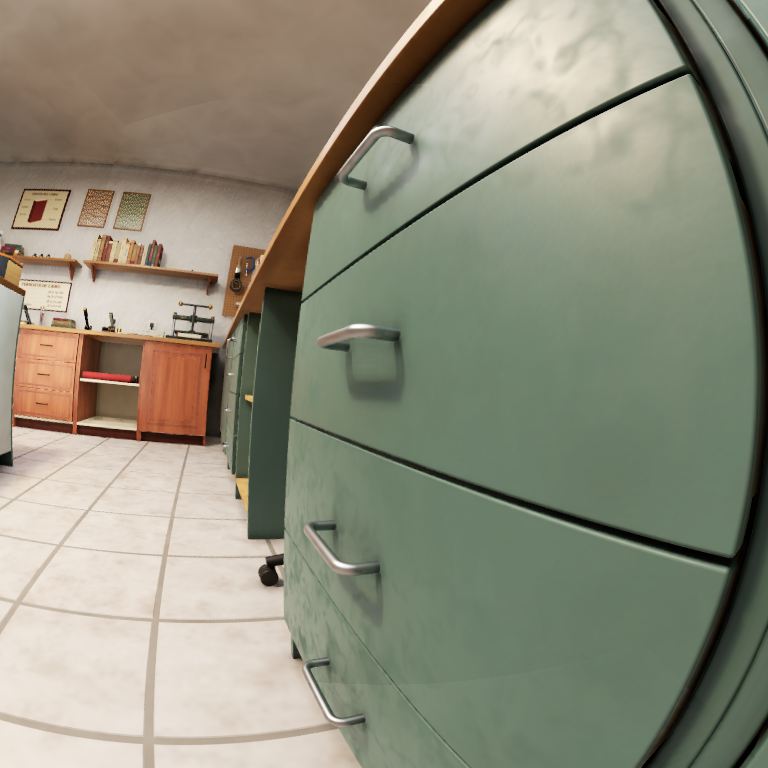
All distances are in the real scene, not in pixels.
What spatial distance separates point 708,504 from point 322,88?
289.3 centimetres

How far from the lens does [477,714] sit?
0.152m

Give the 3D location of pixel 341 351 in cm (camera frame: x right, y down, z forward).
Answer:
(-4.3, -3.3, 38.6)

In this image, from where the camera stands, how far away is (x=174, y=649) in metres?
0.512

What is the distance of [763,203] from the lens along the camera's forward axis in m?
0.076

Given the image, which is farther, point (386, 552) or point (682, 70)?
point (386, 552)

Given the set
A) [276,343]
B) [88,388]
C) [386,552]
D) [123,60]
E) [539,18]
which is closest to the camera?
[539,18]

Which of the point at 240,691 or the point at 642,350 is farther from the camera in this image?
the point at 240,691

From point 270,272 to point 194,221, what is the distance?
2888 mm

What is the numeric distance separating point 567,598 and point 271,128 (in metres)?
3.335

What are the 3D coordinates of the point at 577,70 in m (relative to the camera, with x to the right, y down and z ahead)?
(0.097, -0.157, 0.129)

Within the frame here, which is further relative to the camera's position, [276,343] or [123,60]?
[123,60]

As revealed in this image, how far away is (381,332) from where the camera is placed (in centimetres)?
27.0

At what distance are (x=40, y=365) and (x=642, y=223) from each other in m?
3.349

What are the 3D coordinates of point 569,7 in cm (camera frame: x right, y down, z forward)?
(10.6, -21.5, 12.3)

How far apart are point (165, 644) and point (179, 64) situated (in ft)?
9.790

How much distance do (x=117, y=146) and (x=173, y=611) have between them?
377.3 centimetres

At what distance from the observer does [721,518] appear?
7.9cm

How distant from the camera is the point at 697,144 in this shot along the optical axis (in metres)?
0.084

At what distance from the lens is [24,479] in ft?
3.609

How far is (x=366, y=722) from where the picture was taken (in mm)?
262

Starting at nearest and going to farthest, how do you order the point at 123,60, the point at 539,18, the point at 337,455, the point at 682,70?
the point at 682,70, the point at 539,18, the point at 337,455, the point at 123,60

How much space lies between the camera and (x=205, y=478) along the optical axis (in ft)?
5.896
